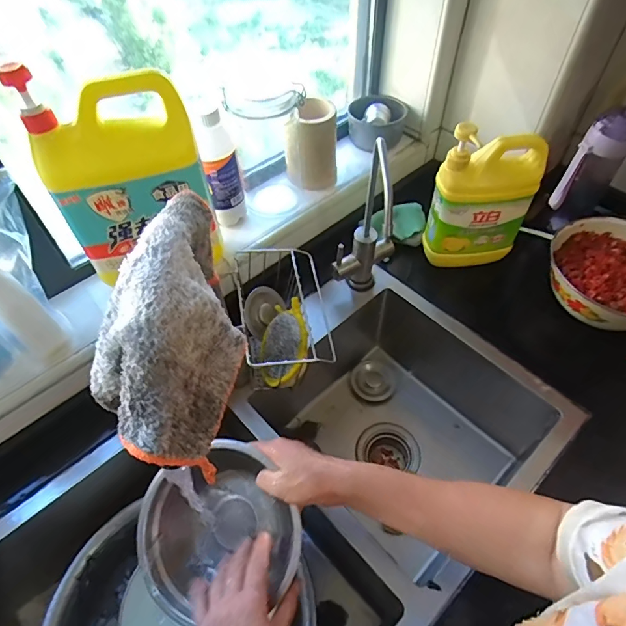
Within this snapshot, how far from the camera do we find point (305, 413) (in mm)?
804

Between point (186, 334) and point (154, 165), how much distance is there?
29.3 centimetres

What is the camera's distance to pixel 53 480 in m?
0.582

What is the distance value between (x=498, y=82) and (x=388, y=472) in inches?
26.08

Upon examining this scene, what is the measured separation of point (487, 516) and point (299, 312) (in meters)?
0.337

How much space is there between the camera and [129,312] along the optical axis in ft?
0.967

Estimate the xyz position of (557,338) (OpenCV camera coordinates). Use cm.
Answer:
(46.1, 4.9, 83.4)

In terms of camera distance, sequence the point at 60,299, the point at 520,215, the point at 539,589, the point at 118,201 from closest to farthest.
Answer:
1. the point at 539,589
2. the point at 118,201
3. the point at 60,299
4. the point at 520,215

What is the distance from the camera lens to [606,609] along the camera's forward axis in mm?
268

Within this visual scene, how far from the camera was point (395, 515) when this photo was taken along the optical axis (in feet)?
1.406

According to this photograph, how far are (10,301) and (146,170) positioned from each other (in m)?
0.215

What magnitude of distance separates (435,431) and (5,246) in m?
0.701

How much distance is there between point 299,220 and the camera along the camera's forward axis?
0.746 metres

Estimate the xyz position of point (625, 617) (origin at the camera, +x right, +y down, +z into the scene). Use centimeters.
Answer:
(18.0, 17.6, 25.5)

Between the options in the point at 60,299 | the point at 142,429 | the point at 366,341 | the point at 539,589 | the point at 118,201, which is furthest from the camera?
the point at 366,341

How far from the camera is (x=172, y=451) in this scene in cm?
29.8

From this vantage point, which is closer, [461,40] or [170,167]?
[170,167]

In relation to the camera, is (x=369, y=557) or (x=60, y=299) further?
(x=60, y=299)

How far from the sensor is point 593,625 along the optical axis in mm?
273

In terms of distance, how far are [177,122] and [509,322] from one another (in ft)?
2.248

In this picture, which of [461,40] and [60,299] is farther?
[461,40]

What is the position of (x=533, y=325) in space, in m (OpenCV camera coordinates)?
(0.418, 0.023, 0.839)

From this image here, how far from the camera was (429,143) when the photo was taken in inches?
34.68
